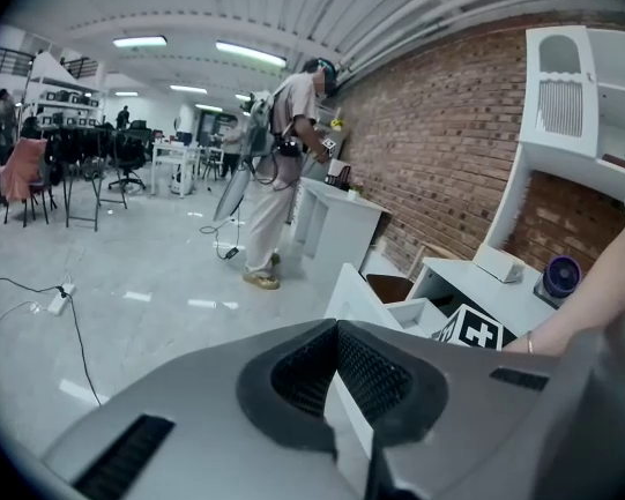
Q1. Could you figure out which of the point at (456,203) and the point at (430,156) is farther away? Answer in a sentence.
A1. Of the point at (456,203) and the point at (430,156), the camera is farther from the point at (430,156).

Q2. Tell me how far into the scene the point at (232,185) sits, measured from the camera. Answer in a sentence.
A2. Seen from the camera, the point at (232,185) lies at a depth of 0.943 m.

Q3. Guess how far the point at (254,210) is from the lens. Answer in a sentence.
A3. The camera depth at the point at (254,210) is 1.030 m.

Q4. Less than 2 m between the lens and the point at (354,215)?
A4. Yes.

